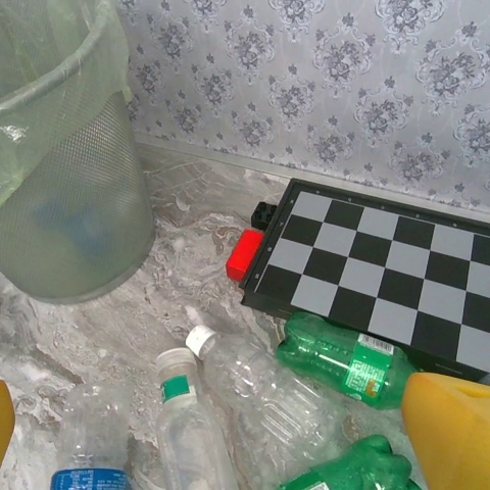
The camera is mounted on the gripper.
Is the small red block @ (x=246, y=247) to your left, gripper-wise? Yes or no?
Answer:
no
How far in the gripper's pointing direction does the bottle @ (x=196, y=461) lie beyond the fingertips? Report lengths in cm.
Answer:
18.5 centimetres
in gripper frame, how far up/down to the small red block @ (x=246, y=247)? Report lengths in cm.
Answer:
13.6 centimetres down
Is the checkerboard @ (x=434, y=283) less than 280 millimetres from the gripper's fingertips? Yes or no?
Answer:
no
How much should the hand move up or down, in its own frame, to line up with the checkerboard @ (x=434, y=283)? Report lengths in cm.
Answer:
13.9 centimetres down
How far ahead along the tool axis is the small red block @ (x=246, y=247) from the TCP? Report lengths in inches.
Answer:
14.4 inches
